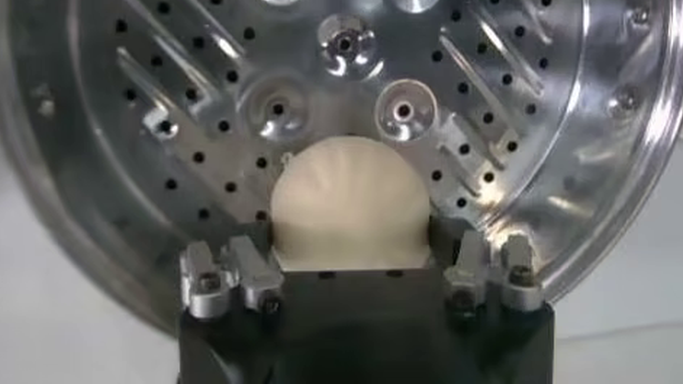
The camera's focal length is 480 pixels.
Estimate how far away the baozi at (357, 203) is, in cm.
23.5
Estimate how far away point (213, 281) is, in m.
0.15
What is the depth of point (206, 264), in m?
0.16
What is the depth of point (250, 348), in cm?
12.9
